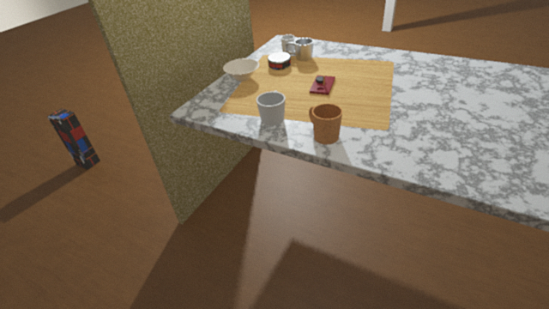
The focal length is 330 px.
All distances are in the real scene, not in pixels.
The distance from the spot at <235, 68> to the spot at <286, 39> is 23.9 centimetres.
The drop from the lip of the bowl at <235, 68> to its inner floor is 4.1 centimetres.
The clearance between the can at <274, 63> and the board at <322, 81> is 13.0 centimetres.
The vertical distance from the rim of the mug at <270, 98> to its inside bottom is 6.4 centimetres.
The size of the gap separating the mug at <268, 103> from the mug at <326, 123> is 7.4 centimetres.
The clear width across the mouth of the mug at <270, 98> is 7.5 centimetres.
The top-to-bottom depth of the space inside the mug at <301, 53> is 6.1 centimetres.
